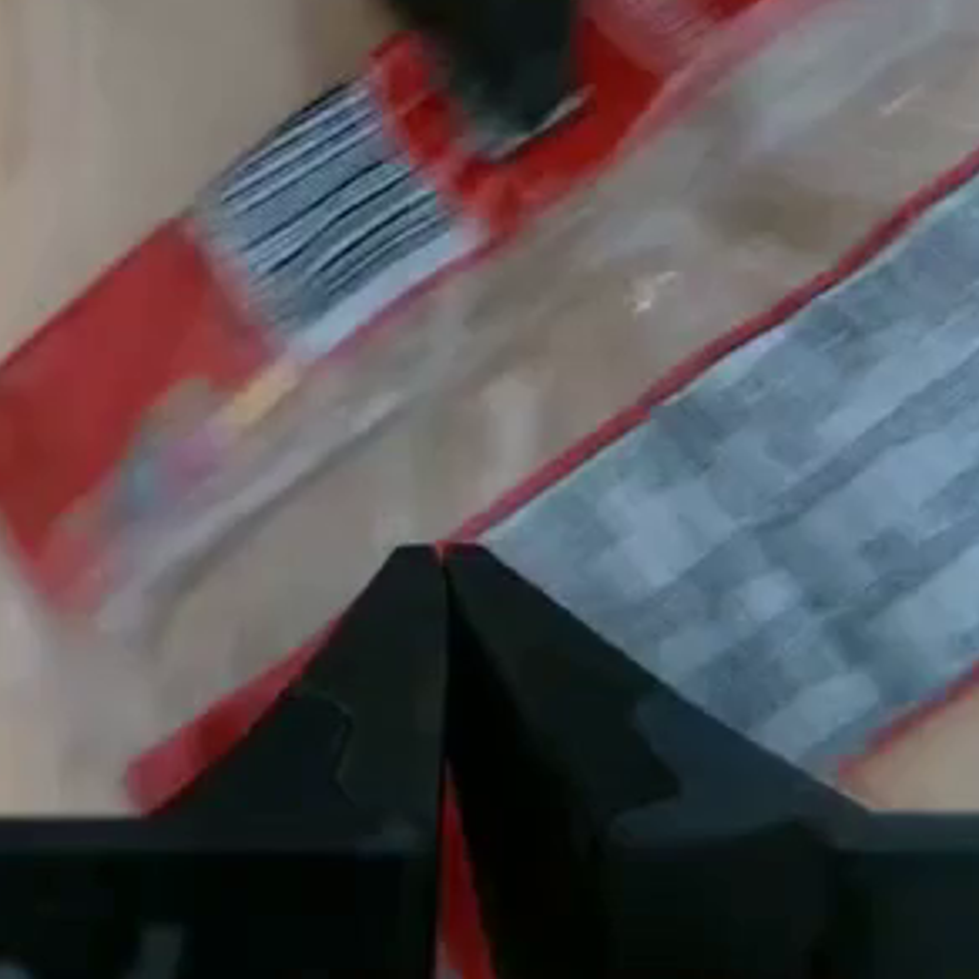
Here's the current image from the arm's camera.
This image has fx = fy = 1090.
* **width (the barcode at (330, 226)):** 29 mm
